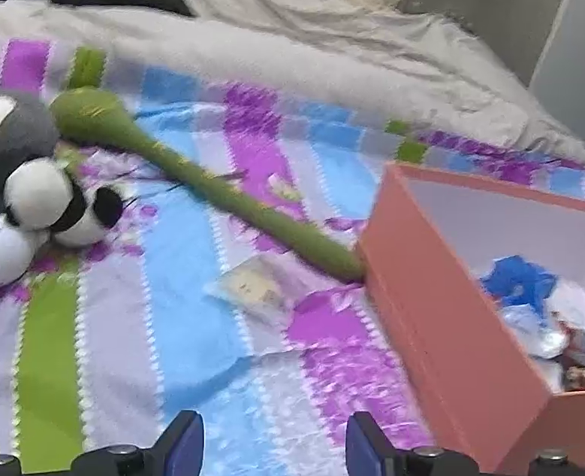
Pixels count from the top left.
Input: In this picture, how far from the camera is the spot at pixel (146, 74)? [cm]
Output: Roughly 75cm.
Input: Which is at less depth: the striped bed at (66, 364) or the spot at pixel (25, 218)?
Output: The striped bed at (66, 364).
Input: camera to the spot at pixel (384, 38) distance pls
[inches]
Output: Roughly 45in.
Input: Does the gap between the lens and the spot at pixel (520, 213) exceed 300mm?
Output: Yes.
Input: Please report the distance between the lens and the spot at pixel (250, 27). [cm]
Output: Roughly 109cm.
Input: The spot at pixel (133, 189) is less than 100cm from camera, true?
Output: Yes.
